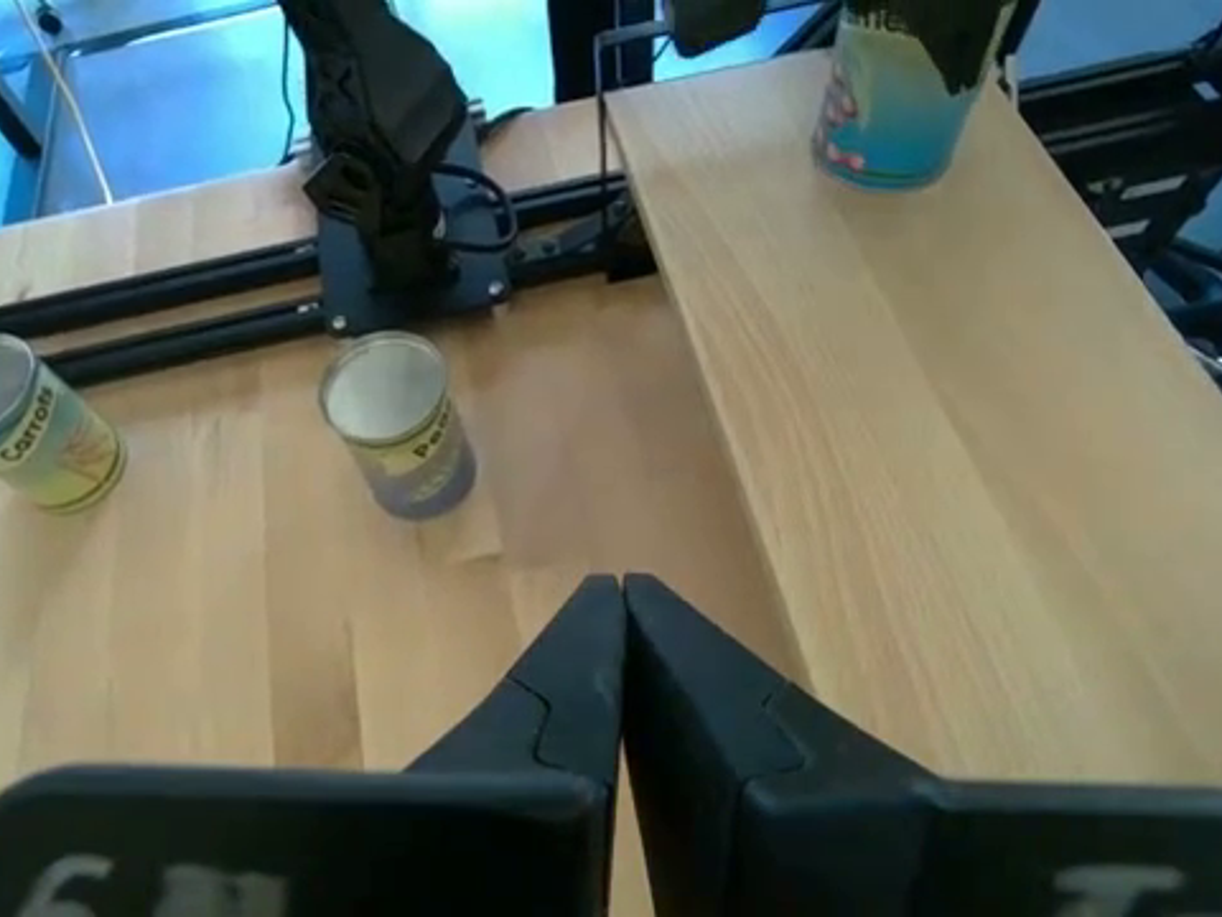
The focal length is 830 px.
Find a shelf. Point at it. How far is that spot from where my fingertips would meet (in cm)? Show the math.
Where the fingertips would meet: pixel (615, 612), depth ≈ 11.0 cm
Shelf: pixel (915, 436), depth ≈ 33.1 cm
Forward = object depth − fingertip depth = 33.1 − 11.0 = 22.1 cm
Right of the fingertips ≈ 14.1 cm
Down from the fingertips ≈ -3.2 cm
Straight-line distance = √(forward² + right² + down²) = √(22.1² + 14.1² + (-3.2)²) = 26.4 cm
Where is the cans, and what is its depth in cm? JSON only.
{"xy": [398, 426], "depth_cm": 41.9}
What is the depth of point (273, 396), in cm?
55.6
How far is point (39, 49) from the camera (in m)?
2.143
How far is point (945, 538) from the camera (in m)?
0.309
